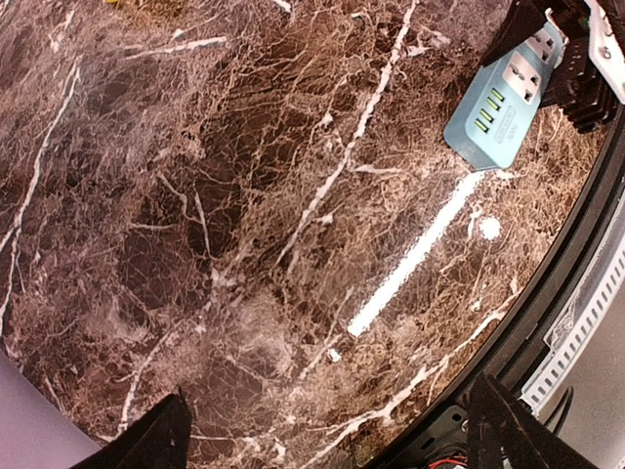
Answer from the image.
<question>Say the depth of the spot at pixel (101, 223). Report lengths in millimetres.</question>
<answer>229 mm.</answer>
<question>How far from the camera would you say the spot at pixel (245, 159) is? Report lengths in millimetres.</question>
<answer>230 mm.</answer>
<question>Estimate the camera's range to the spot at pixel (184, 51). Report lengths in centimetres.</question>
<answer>22.1 cm.</answer>
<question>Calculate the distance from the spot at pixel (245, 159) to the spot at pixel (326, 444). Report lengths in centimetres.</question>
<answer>24.2 cm.</answer>
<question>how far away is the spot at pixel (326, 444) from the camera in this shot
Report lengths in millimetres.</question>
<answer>252 mm.</answer>
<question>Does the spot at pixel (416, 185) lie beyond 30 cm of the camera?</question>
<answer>No.</answer>
